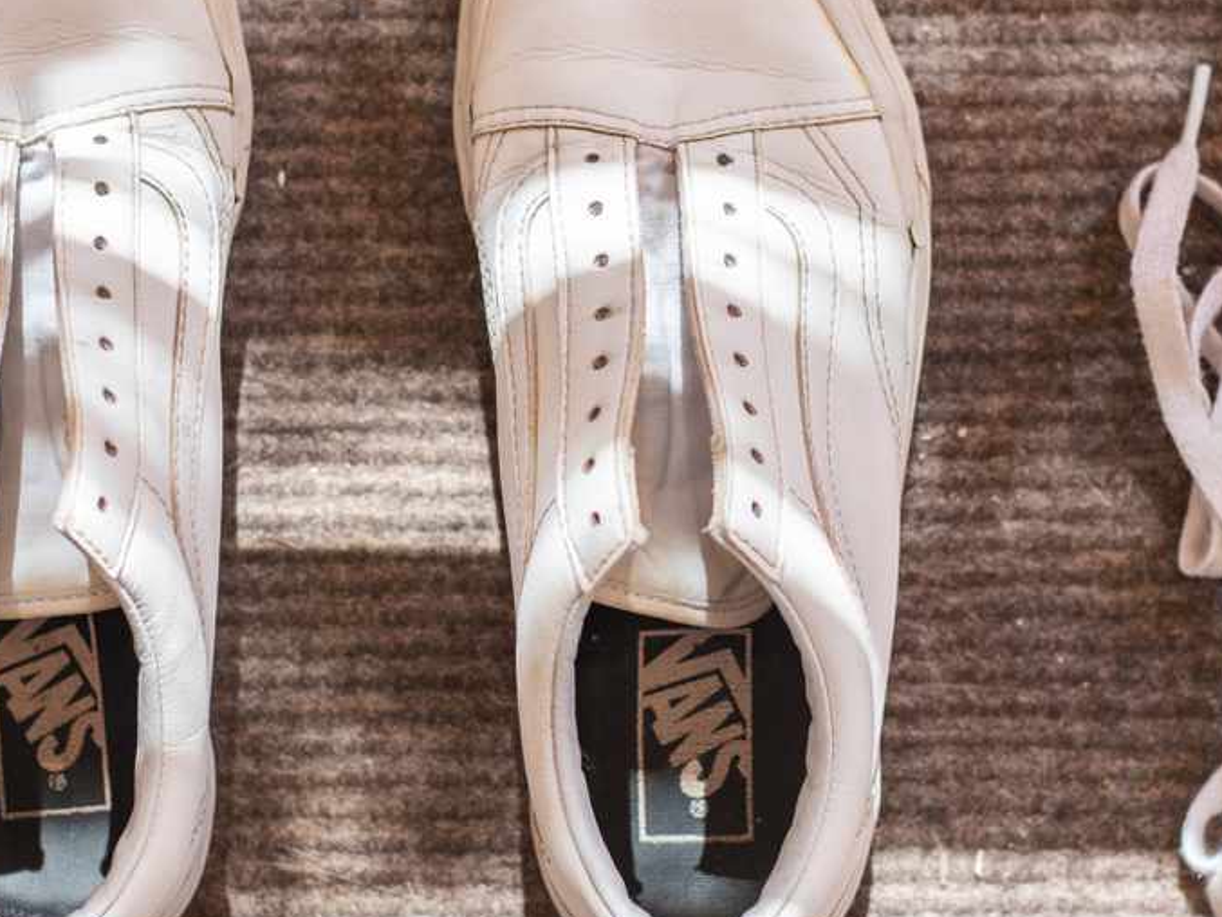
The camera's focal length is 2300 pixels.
the depth at the white leather sneaker at 692,372?
Answer:
55.4 cm.
how far away is the white leather sneaker at 692,372 from the brown doormat at 381,589
Answer:
My estimate is 9.4 cm.
